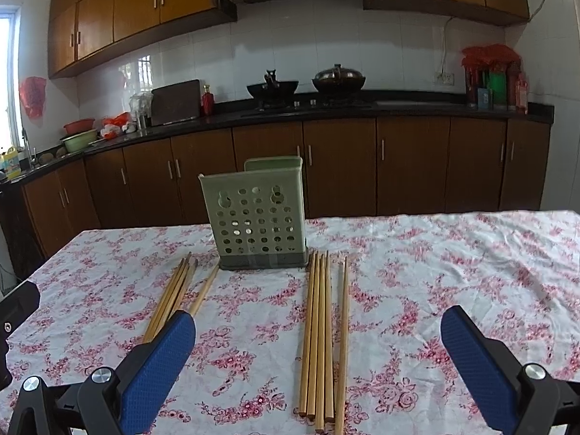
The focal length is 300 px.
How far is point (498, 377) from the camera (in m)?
0.06
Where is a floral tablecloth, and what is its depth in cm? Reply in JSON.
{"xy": [488, 274], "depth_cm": 36.1}
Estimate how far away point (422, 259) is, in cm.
41.0
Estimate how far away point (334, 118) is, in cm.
142.7
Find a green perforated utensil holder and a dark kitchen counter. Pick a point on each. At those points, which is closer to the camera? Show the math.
Green perforated utensil holder: pixel (257, 217), depth ≈ 38.0 cm
Dark kitchen counter: pixel (416, 106), depth ≈ 151.0 cm
Depths: 38.0 < 151.0
Closer to the camera: green perforated utensil holder
